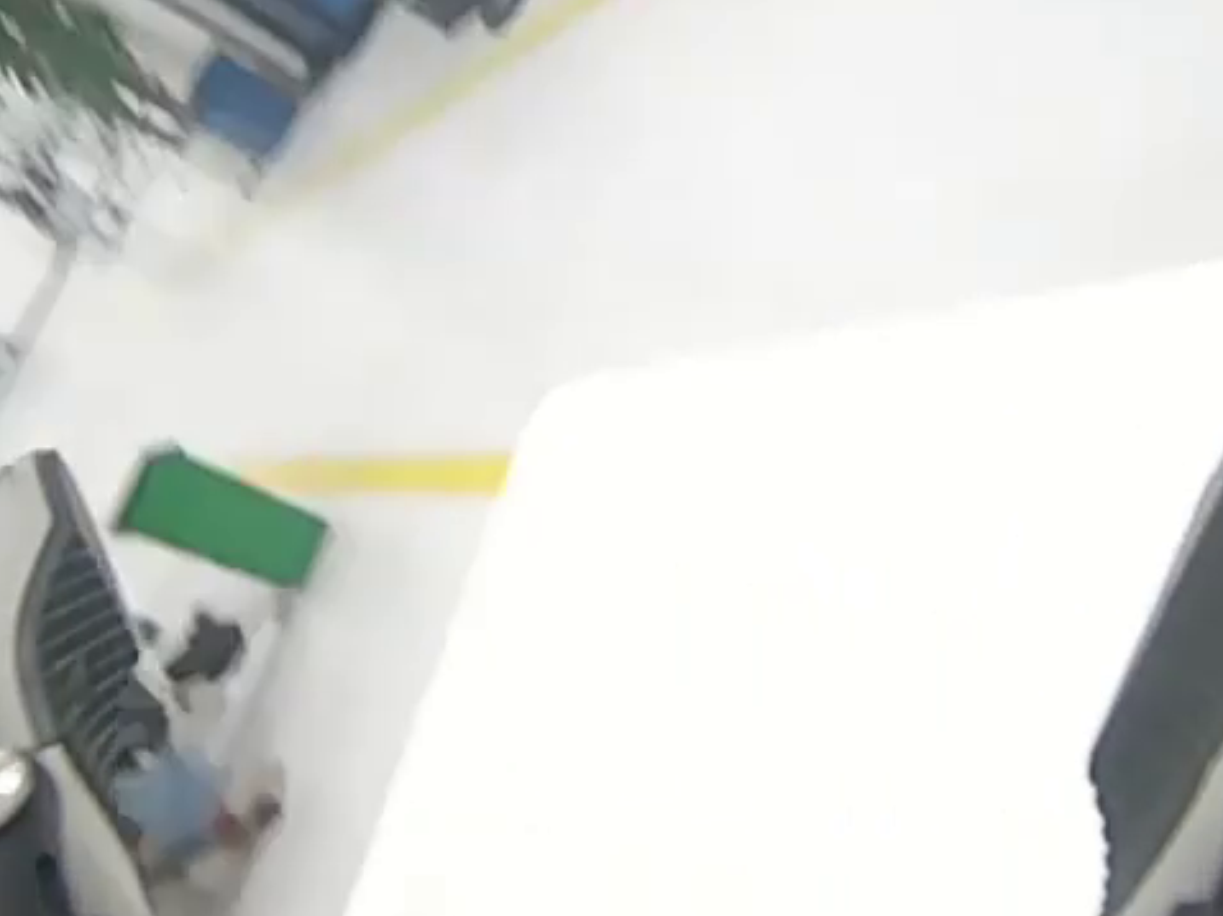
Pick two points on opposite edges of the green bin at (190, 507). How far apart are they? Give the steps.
Actual size ~ 49.1 cm
Edges: (130, 482), (314, 566)
Size in pixels = sqrt((314 - 130)**2 + (566 - 482)**2) = 202 px
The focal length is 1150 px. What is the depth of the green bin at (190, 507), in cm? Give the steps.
Depth = focal length * actual size / size in pixels = 1150 * 49.1 / 202 = 279.5 cm
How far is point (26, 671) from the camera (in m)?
0.09
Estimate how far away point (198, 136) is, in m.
5.41
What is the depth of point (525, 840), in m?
0.60
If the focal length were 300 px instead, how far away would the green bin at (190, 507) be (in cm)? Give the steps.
Depth = focal length * actual size / size in pixels = 300 * 49.1 / 202 = 72.9 cm
